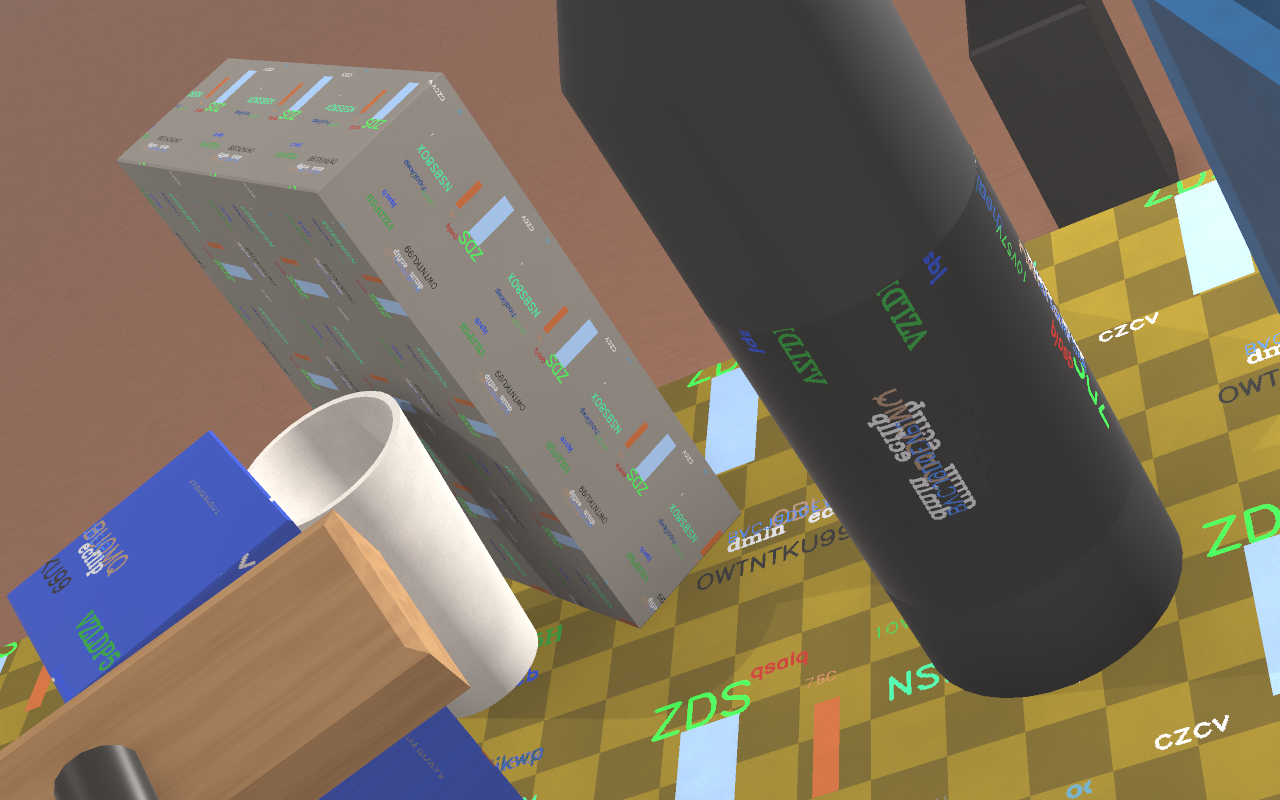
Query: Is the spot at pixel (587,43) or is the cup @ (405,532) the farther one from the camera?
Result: The cup @ (405,532)
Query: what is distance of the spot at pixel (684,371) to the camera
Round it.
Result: 255 cm
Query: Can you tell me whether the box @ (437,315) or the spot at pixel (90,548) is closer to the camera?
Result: The spot at pixel (90,548)
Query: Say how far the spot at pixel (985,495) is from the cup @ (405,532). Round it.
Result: 23 cm
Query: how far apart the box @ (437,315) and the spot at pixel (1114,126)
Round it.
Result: 160 cm
